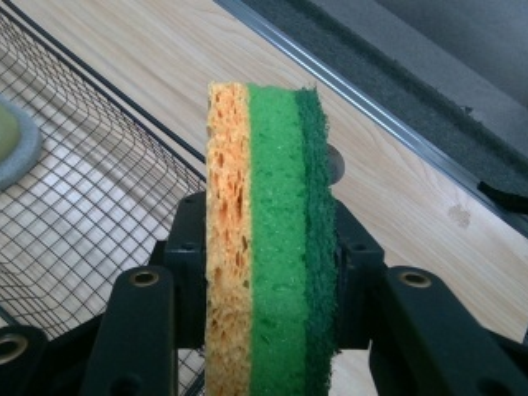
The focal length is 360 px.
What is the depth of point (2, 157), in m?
0.282
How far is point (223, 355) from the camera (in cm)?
6.9
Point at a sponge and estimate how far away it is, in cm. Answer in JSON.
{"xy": [269, 203], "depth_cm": 7.2}
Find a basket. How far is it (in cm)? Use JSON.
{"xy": [38, 241], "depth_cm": 29.0}
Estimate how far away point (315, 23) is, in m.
1.227
